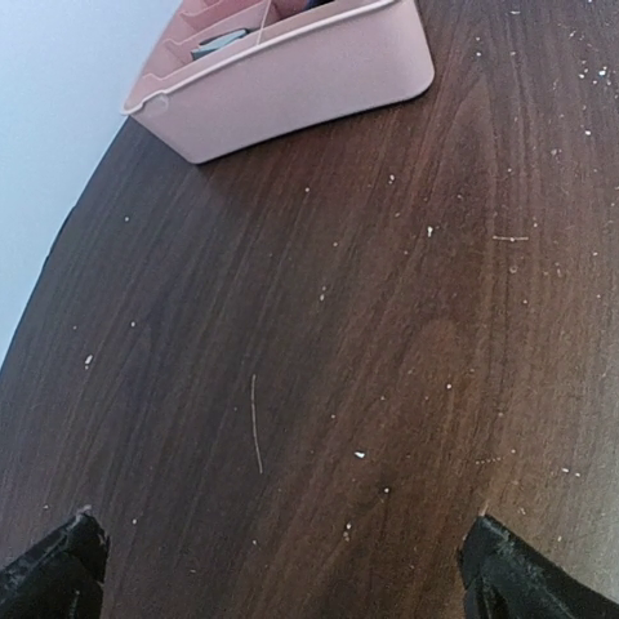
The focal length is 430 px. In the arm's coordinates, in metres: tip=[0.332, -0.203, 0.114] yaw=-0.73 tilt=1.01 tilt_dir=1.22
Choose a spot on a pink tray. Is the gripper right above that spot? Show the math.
Pink tray: at (338, 58)
Going straight down, the gripper lands at: (398, 535)
Error right in the image ~ 0.016 m (measured in the arm's xy plane; from this camera angle, the point appears left of the landing spot)
Error up in the image ~ 0.263 m
Image right, in the arm's axes = (cos(yaw), sin(yaw)) = (cos(-0.73), sin(-0.73)) = (0.745, -0.667)
Image up, in the arm's axes = (-sin(yaw), cos(yaw)) = (0.667, 0.745)
Move = error right * image right + error up * image up = 0.016 * (0.745, -0.667) + 0.263 * (0.667, 0.745) = (0.187, 0.185) m
New position = tip + move = (0.332, -0.203) + (0.187, 0.185) = (0.519, -0.018) m
Distance to move = sqrt(0.187**2 + 0.185**2) = 0.263 m
Lined up (within 0.02 m)? 0.263 >= 0.02, so no
